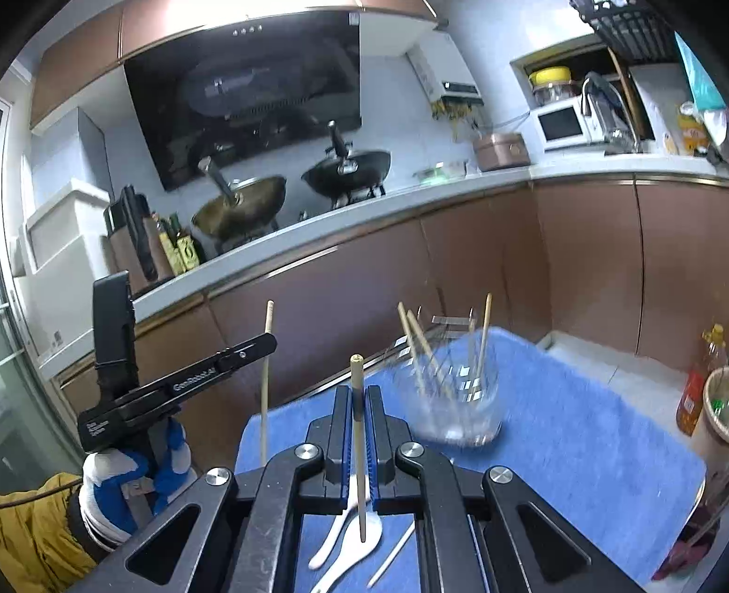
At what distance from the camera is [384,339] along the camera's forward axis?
29.44 inches

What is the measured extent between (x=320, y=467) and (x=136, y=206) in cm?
67.4

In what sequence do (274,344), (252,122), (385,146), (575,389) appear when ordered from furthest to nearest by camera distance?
(385,146)
(252,122)
(575,389)
(274,344)

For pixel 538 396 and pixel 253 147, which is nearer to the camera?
pixel 538 396

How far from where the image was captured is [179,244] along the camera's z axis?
0.842 metres

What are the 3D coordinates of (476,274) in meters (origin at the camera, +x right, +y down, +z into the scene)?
(0.351, -0.072, 0.855)

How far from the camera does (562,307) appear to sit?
1028 millimetres

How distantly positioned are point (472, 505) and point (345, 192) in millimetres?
970

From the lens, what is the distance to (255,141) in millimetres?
991

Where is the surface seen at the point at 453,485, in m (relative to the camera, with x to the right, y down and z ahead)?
(0.023, 0.047, 0.058)

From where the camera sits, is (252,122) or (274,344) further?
(252,122)

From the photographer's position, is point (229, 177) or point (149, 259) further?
point (229, 177)

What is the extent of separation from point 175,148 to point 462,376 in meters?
1.145

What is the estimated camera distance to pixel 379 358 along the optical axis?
2.429 ft

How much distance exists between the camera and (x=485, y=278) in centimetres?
87.7

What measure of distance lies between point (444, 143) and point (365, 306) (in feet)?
3.982

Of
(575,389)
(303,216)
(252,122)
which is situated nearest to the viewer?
(575,389)

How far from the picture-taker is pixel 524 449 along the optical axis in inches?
11.39

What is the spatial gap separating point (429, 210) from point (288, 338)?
49.7cm

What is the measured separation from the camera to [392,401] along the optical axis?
1.594 feet

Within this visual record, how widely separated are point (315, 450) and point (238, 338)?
1.924 feet

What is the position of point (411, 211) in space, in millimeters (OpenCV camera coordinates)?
(125, -224, 732)

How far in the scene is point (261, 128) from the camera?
3.123ft
